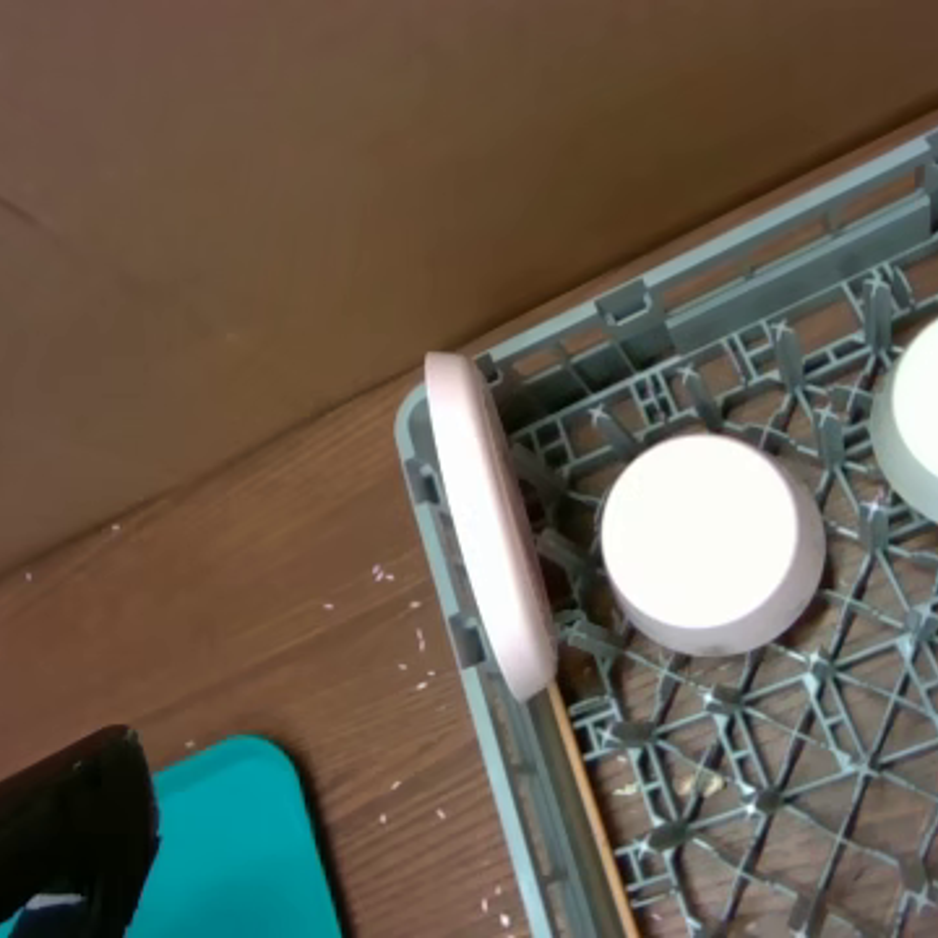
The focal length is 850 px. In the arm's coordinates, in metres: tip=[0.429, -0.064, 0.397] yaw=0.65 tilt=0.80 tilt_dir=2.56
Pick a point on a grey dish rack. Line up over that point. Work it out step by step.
Grey dish rack: at (822, 756)
Spot straight below the gripper: (795, 745)
Offset right in the picture ~ 0.013 m
Offset up in the picture ~ -0.006 m
Picture right, in the arm's axes = (cos(yaw), sin(yaw)) = (cos(0.65), sin(0.65)) = (0.796, 0.605)
Picture up, in the arm's axes = (-sin(yaw), cos(yaw)) = (-0.605, 0.796)
Move = offset right * picture right + offset up * picture up = 0.013 * (0.796, 0.605) + (-0.006) * (-0.605, 0.796) = (0.014, 0.003) m
New position = tip + move = (0.429, -0.064) + (0.014, 0.003) = (0.443, -0.061) m
Length of the move = sqrt(0.014**2 + 0.003**2) = 0.014 m
Lined up to begin with (within 0.02 m)? 0.014 < 0.02, so yes
